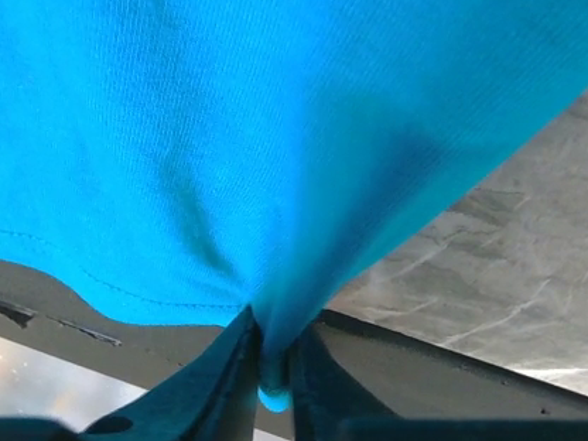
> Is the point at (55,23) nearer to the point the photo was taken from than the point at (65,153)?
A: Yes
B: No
A
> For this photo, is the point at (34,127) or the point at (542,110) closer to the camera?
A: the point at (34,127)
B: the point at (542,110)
B
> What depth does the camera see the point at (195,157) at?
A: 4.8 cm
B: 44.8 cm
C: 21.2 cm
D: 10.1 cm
D
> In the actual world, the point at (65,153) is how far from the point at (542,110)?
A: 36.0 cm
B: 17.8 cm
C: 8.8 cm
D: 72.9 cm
C
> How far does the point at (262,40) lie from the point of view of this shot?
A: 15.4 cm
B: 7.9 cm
B
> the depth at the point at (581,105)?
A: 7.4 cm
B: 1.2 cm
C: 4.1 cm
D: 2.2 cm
A
